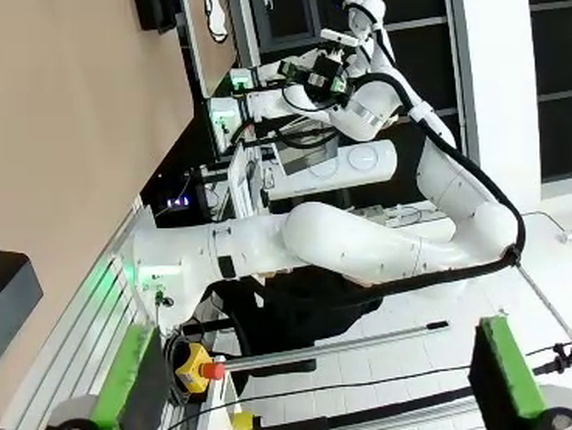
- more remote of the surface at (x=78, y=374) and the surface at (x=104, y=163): the surface at (x=78, y=374)
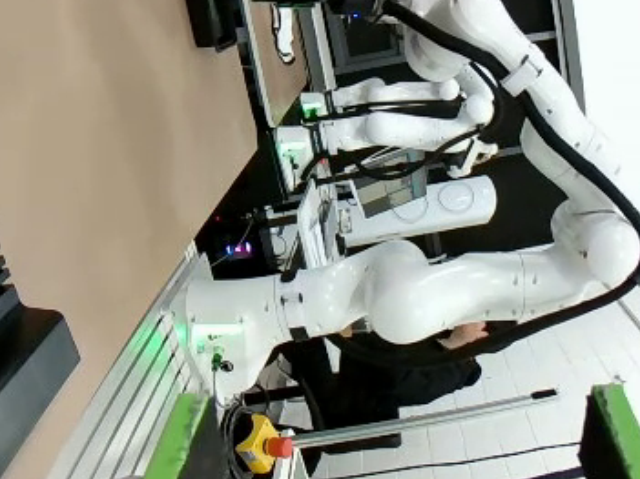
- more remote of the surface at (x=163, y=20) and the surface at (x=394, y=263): the surface at (x=394, y=263)
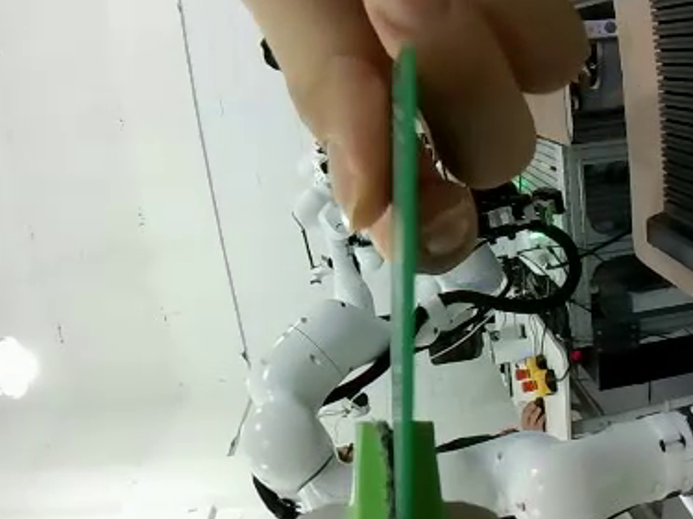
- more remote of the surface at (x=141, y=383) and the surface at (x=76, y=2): the surface at (x=141, y=383)
